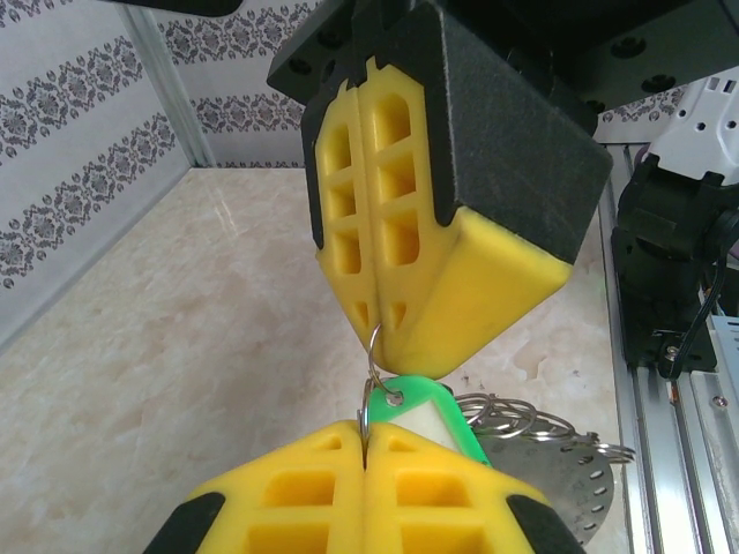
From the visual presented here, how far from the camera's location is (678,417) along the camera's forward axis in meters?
0.372

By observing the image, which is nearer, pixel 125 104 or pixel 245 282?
pixel 245 282

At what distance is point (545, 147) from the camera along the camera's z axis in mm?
90

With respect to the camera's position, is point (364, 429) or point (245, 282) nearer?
point (364, 429)

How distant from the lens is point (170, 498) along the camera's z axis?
397 mm

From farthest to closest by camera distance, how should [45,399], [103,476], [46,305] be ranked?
[46,305] > [45,399] > [103,476]

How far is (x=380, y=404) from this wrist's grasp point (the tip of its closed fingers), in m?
0.009

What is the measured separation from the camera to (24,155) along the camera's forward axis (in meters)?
0.628

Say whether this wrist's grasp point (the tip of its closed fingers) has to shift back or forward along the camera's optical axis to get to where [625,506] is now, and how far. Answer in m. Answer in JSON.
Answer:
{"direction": "forward", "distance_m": 0.239}

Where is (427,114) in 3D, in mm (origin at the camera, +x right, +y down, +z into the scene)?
(12, -29, 80)

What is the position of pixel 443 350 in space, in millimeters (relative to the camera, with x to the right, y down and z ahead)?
(17, 15, 96)

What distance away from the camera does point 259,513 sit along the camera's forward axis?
6.1cm

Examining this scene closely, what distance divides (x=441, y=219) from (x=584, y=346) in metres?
0.416

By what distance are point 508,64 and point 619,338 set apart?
1.402 ft

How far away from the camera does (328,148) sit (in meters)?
0.108

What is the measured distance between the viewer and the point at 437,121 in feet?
0.255

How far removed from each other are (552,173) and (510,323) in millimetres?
32

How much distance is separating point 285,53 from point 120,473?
43.4cm

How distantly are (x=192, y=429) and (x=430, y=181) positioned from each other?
1.434ft

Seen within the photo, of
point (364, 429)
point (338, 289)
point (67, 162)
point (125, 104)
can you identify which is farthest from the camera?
point (125, 104)

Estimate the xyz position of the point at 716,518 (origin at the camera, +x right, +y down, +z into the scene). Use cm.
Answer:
(24.9, 16.7, 31.6)

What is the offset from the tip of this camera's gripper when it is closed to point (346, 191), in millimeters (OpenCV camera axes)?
(-4, -55, 12)

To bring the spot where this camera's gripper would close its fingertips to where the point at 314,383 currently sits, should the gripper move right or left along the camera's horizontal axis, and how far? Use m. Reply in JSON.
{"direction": "left", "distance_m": 0.048}

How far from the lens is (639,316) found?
43.9 cm

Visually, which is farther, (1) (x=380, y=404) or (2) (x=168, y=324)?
(2) (x=168, y=324)

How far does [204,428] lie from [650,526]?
381 mm

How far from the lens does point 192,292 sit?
1.971ft
